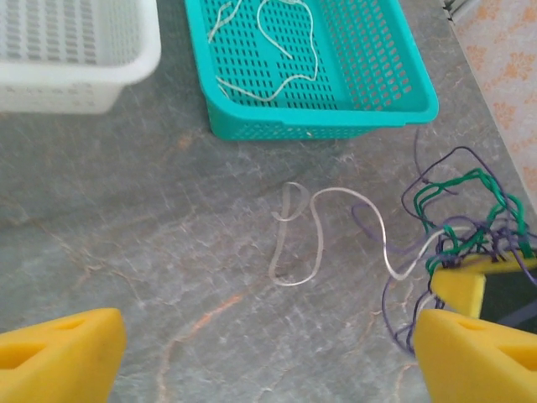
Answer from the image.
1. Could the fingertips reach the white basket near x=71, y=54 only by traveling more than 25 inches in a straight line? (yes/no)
No
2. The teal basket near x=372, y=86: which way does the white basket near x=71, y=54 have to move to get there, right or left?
Right
